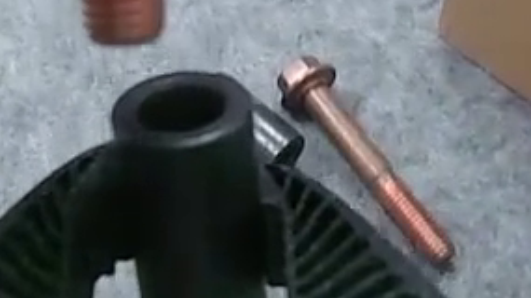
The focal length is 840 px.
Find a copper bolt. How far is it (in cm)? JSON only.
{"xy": [304, 82], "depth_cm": 25.8}
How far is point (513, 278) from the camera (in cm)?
23.0
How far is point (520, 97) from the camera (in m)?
0.267
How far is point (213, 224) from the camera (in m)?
0.120
